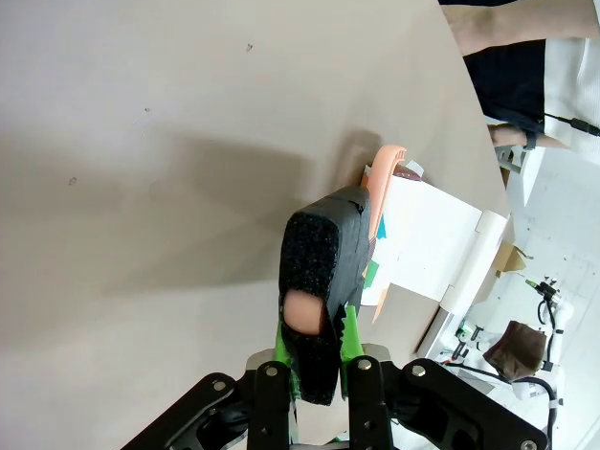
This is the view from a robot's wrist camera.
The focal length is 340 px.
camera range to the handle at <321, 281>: 0.11 metres
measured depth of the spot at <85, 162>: 0.11 metres
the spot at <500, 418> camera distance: 0.07 metres
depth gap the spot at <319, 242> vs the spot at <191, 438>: 0.03 metres
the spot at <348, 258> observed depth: 0.13 metres
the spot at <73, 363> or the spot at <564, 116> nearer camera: the spot at <73, 363>
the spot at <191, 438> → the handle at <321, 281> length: 0.06 metres
